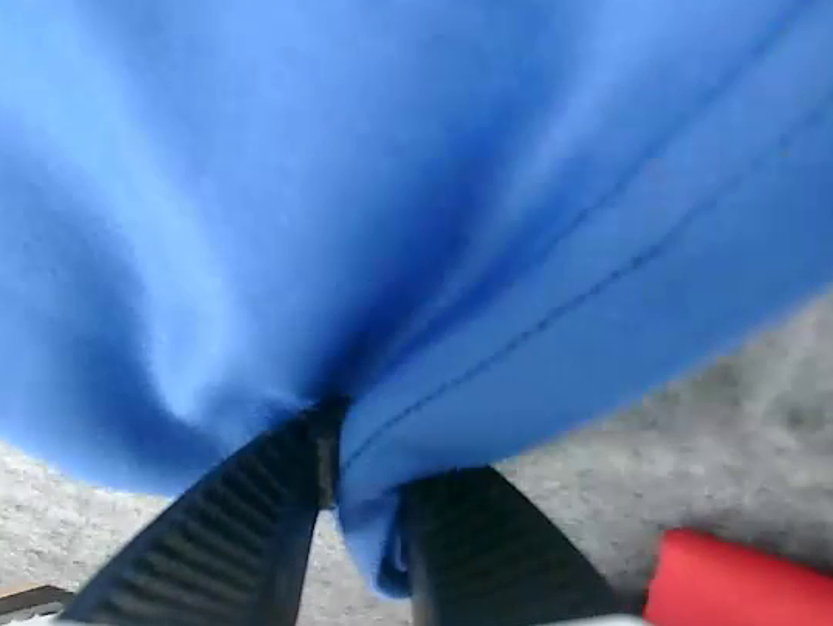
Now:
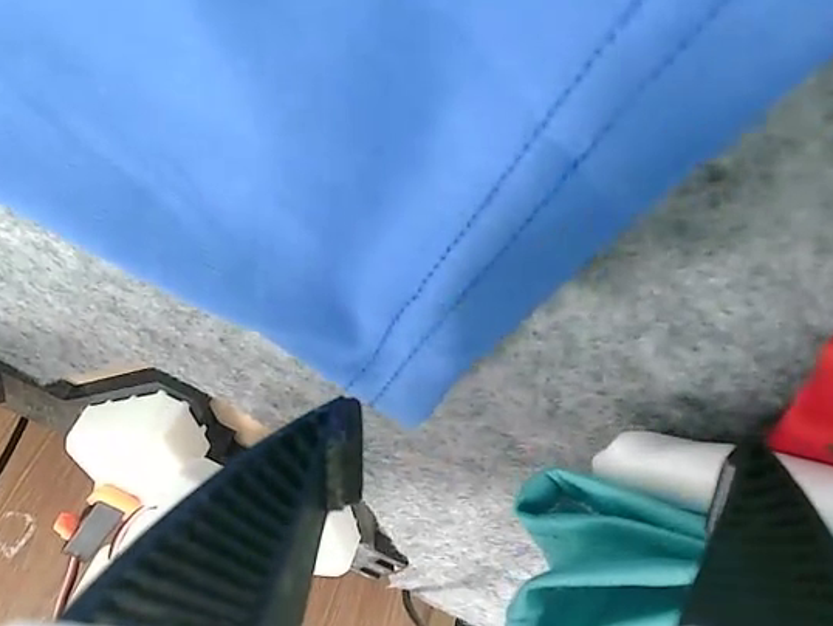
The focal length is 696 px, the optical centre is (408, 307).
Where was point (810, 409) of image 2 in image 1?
[669, 596]
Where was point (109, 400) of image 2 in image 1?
[13, 620]
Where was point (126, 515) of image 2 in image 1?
out of view
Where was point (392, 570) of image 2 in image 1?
out of view
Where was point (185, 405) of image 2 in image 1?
hidden
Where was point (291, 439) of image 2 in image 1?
on the gripper
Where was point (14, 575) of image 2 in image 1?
out of view
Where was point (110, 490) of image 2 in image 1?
out of view
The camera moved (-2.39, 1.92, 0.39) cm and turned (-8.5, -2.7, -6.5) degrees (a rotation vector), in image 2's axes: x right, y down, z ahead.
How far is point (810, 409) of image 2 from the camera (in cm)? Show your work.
Same point in image 1: (669, 596)
Lens distortion: small
Without the rotation = (669, 596) rotated by (8.5, 2.7, 6.5) degrees = (665, 513)
Shift in x = 665 − 810 = -145 px
Pixels from centre = 665 − 408 = 257 px
Depth = (focal length × move right − pixels from centre × move ahead) ÷ shift = (696 × (-2.39) − 257 × 0.39) ÷ (-145) = (-1663.44 − 100.23) ÷ (-145) = -1763.67 ÷ (-145) = 12.2 cm
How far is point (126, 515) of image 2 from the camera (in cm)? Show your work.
Same point in image 1: out of view, so can't triangulate
Estimated depth ≈ 26.0 cm
